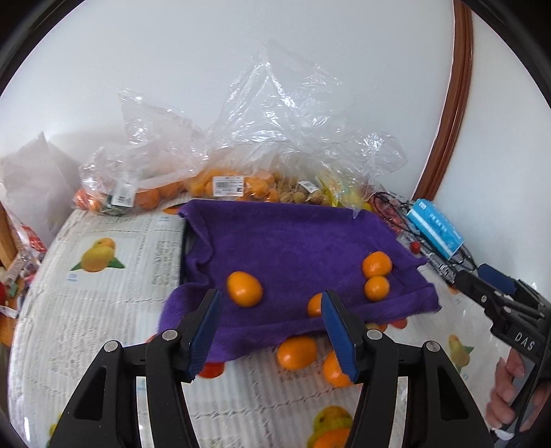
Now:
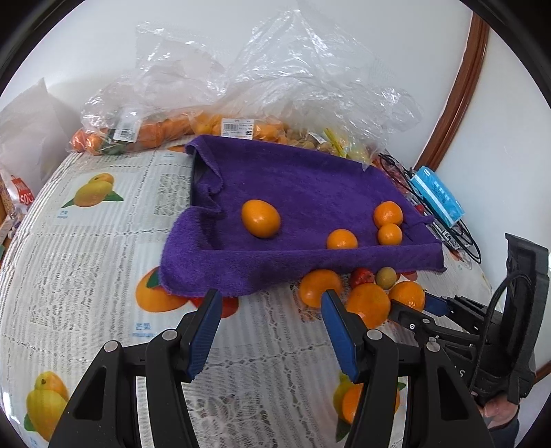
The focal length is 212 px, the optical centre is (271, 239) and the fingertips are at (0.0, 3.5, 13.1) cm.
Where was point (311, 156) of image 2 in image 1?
[299, 211]
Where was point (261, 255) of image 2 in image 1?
[239, 332]
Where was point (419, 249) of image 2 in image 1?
[407, 298]
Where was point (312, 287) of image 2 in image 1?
[289, 352]
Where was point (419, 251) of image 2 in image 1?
[408, 299]
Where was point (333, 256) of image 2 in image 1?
[309, 325]
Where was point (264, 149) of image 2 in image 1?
[253, 209]
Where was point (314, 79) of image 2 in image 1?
[290, 141]
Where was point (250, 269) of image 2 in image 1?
[231, 343]
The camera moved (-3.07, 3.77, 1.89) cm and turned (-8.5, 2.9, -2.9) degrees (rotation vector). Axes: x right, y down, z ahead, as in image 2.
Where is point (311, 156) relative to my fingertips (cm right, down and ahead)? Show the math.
In image 1: (299, 211)
Lens distortion: too large to triangulate
Depth by eye ≈ 31.9 cm
Right of the camera ≈ 6.4 cm
Down from the camera ≈ -13.3 cm
Offset = (right, down, depth) - fingertips = (6.4, -13.3, 31.9) - (0.0, 3.5, 13.1) = (6.4, -16.8, 18.8) cm
Between the fingers? no
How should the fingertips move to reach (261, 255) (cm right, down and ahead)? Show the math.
In image 1: (239, 332)
Lens distortion: too large to triangulate
Depth by eye ≈ 14.4 cm
Right of the camera = (x - centre x) × depth / focal length = (261 - 271) × 14.4 / 212 = -0.7 cm
Down from the camera = (y - centre y) × depth / focal length = (255 - 239) × 14.4 / 212 = 1.1 cm
Offset = (right, down, depth) - fingertips = (-0.7, 1.1, 14.4) - (0.0, 3.5, 13.1) = (-0.7, -2.4, 1.3) cm
Between the fingers? no
